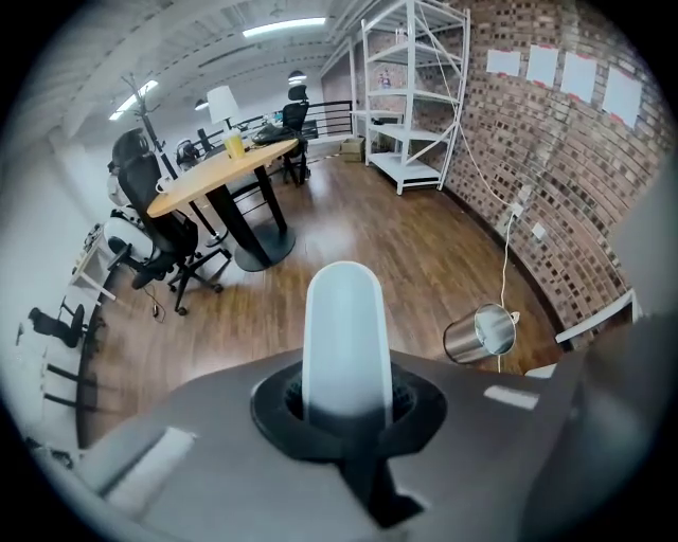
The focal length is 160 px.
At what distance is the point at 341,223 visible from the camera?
4.489ft

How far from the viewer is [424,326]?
2.664ft

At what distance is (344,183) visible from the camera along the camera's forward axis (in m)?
1.836

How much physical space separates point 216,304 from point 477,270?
1921mm

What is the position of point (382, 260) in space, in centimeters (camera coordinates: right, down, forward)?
(28.0, -3.2, 110.0)

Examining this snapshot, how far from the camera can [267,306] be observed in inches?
37.32

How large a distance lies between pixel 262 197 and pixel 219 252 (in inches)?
36.22

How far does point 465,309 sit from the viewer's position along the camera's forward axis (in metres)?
0.837

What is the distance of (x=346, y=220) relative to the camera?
1.390 metres

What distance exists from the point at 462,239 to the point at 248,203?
2315 mm

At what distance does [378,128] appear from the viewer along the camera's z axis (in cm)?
148.9

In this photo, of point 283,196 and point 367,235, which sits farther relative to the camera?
point 283,196

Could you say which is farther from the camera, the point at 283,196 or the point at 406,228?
the point at 283,196

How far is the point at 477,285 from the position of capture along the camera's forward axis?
92.1 cm

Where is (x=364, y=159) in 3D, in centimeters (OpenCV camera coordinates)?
(35.4, -170.3, 228.5)

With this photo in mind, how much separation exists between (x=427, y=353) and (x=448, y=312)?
0.283 meters

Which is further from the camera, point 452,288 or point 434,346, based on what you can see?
point 452,288

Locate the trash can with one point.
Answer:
(481, 333)
